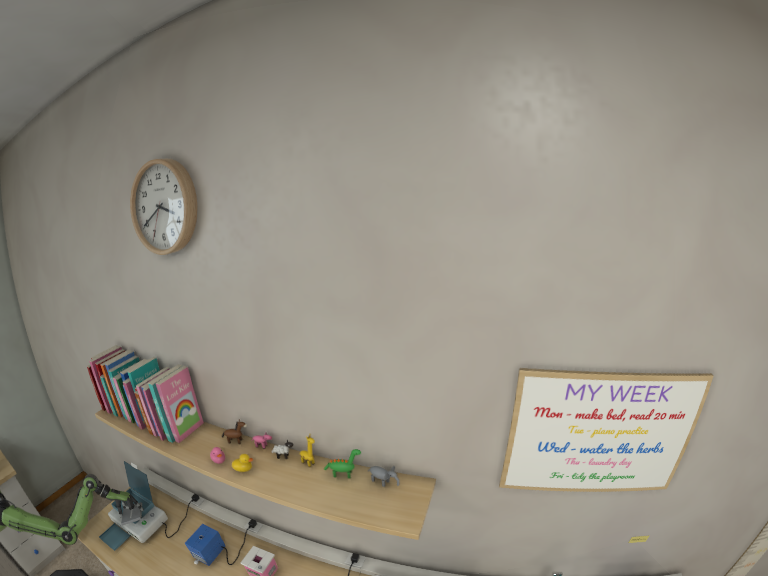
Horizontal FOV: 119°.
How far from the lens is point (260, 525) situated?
130.9 cm

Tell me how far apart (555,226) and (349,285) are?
489 millimetres

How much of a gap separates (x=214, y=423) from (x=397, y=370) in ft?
2.60

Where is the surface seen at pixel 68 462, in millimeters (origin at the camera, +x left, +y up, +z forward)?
(2652, -1467, 2066)

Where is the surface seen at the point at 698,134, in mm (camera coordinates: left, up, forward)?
(-672, 328, 541)

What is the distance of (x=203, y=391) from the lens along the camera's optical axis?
3.883 ft

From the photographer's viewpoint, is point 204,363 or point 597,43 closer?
point 597,43

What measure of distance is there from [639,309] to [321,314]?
0.77m

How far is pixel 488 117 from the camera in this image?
0.69m

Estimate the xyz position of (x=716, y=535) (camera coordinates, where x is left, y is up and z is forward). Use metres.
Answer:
(-1.211, -0.902, 0.734)

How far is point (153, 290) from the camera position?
1128 mm

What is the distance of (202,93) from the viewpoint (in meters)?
0.86

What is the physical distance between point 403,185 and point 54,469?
3.42 meters

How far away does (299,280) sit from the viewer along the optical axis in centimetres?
92.5

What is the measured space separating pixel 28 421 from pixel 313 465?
264.8 cm

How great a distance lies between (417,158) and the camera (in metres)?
0.75

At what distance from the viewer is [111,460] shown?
1790 mm

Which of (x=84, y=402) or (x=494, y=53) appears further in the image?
(x=84, y=402)

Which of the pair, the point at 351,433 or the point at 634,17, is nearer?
the point at 634,17

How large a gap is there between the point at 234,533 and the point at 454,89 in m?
1.80

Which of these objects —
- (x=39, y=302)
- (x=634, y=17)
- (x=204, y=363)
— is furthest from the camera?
(x=39, y=302)

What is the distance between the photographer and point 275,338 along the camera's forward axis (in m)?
1.00

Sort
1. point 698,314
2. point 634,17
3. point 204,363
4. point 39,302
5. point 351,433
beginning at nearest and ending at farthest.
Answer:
point 634,17 → point 698,314 → point 351,433 → point 204,363 → point 39,302
